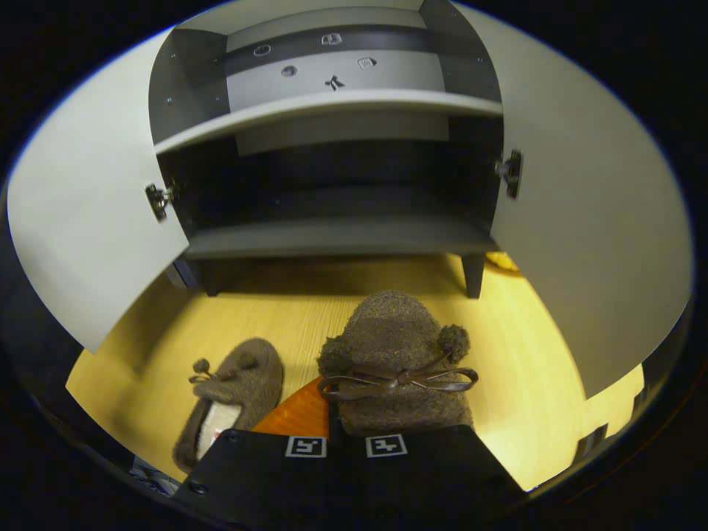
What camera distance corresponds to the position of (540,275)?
0.535 ft

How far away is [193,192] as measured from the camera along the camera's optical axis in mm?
326

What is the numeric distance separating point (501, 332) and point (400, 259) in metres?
0.26

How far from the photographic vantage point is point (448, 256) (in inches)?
19.09

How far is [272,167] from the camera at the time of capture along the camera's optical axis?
1.602 feet

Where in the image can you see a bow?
[400,379]

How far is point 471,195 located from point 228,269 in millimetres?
510

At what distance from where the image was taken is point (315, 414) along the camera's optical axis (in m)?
0.09

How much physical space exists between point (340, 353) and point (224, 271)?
1.387 ft

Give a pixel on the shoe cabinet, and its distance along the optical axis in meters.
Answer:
[340,237], 0.314 meters

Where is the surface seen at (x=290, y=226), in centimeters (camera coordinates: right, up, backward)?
(-10.0, 7.0, -35.8)

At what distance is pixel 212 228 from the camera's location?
1.254 ft

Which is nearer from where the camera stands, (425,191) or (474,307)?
(474,307)

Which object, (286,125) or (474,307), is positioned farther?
(286,125)

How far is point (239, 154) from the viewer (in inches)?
18.13

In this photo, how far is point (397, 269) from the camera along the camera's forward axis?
0.46 meters

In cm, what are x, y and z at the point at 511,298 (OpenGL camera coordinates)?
(29.1, -6.6, -35.9)

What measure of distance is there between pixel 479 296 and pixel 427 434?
36.0 cm
